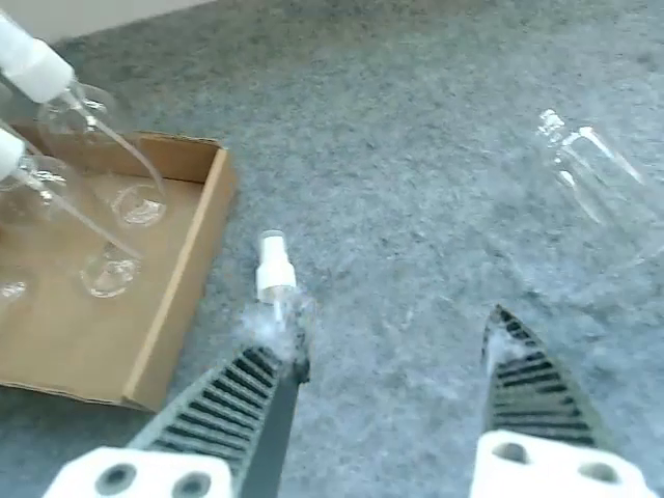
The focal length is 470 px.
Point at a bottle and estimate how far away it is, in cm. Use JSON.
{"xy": [81, 121], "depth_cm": 23.2}
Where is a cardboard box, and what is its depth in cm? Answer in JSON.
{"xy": [86, 348], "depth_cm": 26.7}
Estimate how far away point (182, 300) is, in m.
0.25
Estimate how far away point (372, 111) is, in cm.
34.4
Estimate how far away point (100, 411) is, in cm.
25.1
